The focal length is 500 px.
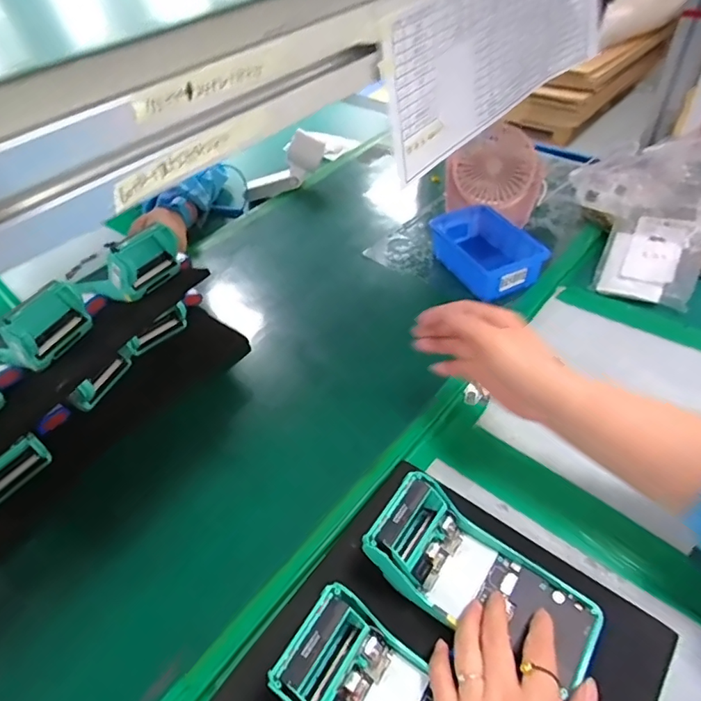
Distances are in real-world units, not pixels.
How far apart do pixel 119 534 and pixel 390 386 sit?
36.5 centimetres

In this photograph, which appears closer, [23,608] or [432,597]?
[432,597]

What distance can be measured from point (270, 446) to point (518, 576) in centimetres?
35.9

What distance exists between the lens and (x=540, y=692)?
1.055 ft

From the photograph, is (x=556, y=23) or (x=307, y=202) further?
(x=307, y=202)

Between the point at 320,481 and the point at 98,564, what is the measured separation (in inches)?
10.64

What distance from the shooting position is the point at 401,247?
757 millimetres

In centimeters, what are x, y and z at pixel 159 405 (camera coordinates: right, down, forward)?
(-24.0, 6.8, 62.4)

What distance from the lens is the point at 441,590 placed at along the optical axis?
1.360 feet

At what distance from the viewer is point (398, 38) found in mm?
276

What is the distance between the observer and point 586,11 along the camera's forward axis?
1.453 feet

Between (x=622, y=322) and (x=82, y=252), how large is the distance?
0.836 m

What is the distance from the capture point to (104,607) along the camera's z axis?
20.68 inches

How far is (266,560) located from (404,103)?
0.546 meters

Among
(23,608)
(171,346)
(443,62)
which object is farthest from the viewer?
(171,346)

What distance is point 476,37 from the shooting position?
1.090 ft

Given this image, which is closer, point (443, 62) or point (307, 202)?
point (443, 62)

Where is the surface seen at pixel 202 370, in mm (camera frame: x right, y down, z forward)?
(-194, 25, 651)

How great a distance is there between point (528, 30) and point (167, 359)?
519 mm

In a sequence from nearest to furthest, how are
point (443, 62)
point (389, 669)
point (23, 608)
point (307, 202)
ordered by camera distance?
point (443, 62), point (389, 669), point (23, 608), point (307, 202)

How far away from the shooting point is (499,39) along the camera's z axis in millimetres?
355

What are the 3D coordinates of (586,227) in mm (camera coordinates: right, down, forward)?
(356, -186, 754)

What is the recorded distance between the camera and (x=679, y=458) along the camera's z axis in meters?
0.374
